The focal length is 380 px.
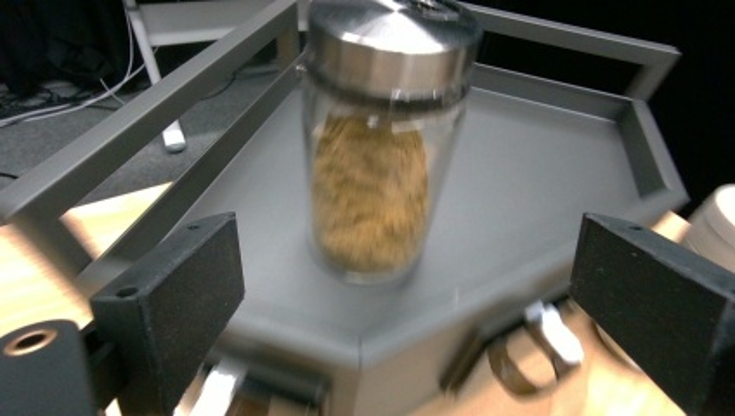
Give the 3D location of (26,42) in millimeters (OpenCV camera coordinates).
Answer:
(-1878, -915, 2064)

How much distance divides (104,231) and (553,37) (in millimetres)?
558

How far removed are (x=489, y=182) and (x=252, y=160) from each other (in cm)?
21.3

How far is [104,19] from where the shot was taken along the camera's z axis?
2111mm

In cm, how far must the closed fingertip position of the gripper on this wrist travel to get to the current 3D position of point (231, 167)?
25.0

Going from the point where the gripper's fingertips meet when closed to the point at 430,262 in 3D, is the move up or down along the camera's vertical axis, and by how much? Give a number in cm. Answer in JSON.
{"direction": "down", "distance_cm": 3.0}

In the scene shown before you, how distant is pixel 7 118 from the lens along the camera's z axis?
1.925 metres

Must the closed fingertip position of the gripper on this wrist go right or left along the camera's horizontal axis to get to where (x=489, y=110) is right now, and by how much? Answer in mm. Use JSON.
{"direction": "right", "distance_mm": 133}

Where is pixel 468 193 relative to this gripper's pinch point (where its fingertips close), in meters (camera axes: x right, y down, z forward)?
(0.077, -0.020, 0.210)

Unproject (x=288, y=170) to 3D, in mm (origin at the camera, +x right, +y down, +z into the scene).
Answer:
(-69, -33, 327)

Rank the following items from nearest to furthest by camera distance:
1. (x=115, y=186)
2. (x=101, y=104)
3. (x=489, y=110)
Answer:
(x=489, y=110) < (x=115, y=186) < (x=101, y=104)

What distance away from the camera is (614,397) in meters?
0.320

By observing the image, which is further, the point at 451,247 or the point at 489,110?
the point at 489,110

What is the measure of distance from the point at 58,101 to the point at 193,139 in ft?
2.841

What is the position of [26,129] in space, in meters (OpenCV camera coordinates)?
(-1.711, -0.398, 1.875)

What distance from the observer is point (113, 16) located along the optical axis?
214.0 cm

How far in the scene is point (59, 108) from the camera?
2036 millimetres

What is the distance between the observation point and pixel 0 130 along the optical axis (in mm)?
1854

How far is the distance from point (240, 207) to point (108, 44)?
257.7cm

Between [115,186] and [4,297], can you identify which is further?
[115,186]

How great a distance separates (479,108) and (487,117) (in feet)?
0.069

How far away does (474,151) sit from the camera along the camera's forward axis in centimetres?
37.2

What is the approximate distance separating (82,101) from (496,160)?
98.95 inches

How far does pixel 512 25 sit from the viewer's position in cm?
43.6

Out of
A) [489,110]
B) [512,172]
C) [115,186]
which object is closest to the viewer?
[512,172]

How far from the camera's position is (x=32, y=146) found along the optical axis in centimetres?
177.5

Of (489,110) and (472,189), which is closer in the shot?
(472,189)
